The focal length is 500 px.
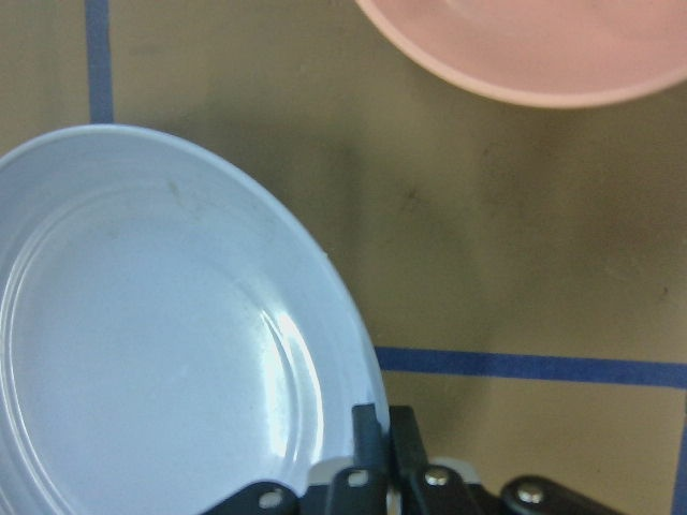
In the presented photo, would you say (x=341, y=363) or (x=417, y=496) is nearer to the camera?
(x=417, y=496)

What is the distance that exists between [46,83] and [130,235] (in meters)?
0.069

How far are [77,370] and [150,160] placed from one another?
10.1 cm

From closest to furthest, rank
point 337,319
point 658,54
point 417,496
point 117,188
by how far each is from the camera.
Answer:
1. point 417,496
2. point 658,54
3. point 337,319
4. point 117,188

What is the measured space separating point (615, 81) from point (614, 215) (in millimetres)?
66

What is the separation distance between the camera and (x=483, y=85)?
0.131 metres

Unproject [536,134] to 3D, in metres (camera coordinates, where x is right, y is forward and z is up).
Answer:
(0.069, 0.183, 0.044)

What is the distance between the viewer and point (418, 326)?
0.198 metres

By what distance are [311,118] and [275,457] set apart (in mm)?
139

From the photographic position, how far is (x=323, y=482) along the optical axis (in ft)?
0.370

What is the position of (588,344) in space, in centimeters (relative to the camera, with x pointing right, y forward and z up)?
(9.3, 19.3, -3.5)

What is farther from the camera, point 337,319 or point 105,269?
point 105,269

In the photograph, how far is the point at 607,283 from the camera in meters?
0.189

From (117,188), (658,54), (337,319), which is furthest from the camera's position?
(117,188)

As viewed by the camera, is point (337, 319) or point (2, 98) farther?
point (2, 98)

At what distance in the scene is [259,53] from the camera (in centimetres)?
19.0

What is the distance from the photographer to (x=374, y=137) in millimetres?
190

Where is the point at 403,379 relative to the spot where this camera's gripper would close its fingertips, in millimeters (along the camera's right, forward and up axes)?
(11, 42, 9)

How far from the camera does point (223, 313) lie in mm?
206

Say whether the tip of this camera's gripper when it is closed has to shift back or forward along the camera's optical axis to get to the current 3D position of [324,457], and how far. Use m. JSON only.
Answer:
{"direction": "forward", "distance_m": 0.031}

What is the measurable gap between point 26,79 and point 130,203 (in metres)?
0.066

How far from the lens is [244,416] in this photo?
0.206m

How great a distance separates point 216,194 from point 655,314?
0.175 meters

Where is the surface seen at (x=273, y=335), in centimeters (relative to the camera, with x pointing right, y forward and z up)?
(-3.1, 19.8, -3.2)

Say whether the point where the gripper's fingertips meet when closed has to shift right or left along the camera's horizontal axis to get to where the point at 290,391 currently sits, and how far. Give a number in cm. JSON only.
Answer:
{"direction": "left", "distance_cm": 3.4}

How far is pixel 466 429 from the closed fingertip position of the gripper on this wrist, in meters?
0.058

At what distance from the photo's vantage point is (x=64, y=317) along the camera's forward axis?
216 mm
